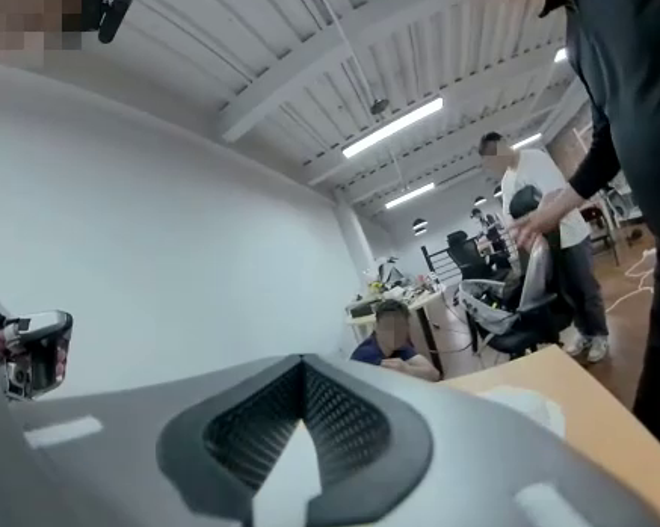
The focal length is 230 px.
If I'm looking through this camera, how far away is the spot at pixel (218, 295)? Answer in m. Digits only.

1.4

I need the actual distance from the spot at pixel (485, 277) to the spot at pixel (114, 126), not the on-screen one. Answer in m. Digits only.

4.3

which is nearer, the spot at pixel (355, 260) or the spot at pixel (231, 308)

spot at pixel (231, 308)

